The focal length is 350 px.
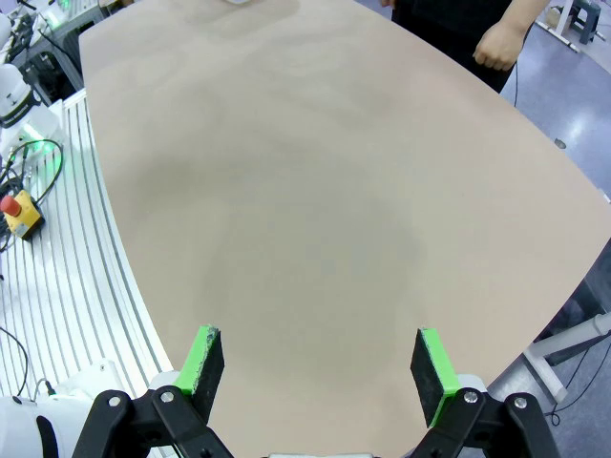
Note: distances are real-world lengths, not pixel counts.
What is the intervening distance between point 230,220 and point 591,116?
245.4cm

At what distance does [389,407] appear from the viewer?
0.294 meters

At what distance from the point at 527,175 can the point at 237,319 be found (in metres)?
0.413

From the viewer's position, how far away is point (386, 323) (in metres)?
0.332

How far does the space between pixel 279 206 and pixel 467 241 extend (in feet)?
0.729

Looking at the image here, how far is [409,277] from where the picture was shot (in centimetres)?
35.2

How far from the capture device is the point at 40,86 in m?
1.645

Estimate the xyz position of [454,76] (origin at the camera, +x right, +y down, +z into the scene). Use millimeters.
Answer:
(245, -265, 494)

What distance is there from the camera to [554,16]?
6.940 ft

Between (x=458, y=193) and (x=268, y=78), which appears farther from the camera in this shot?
(x=268, y=78)

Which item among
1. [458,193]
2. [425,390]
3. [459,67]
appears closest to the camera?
[425,390]

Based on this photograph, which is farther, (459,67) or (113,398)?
(459,67)

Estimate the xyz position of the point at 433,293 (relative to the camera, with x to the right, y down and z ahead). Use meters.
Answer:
(0.133, 0.059, 0.342)

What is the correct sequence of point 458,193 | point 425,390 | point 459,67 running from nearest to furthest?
point 425,390 → point 458,193 → point 459,67

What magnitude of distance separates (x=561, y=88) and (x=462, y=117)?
7.192 feet

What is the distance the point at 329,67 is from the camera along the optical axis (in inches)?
20.37

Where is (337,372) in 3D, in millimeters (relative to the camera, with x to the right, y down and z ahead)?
(29, 131, 314)

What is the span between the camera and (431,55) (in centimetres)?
52.3

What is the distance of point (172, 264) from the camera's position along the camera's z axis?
1.244ft

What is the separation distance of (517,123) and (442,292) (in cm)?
31.3

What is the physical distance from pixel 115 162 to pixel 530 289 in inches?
23.08

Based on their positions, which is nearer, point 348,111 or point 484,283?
point 484,283

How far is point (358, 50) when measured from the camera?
1.765 ft
